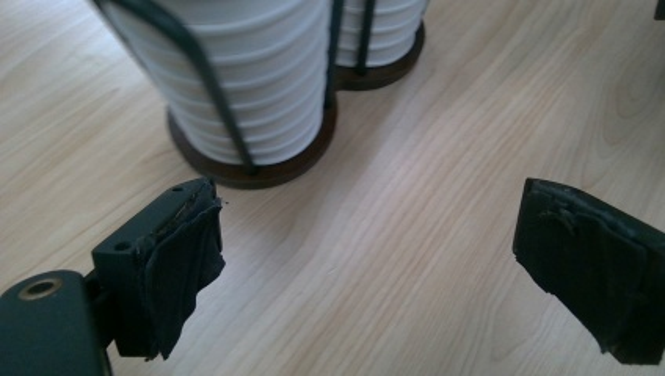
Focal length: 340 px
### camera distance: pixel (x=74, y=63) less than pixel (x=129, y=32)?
no

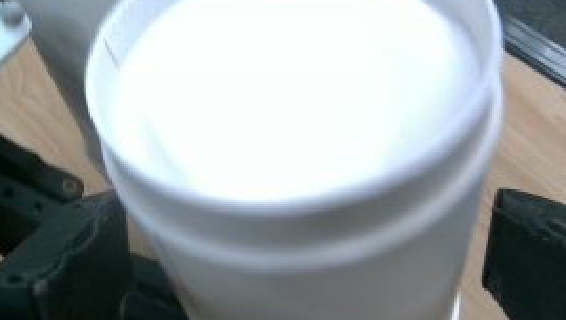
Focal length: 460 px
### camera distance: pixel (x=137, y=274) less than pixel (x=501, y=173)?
yes

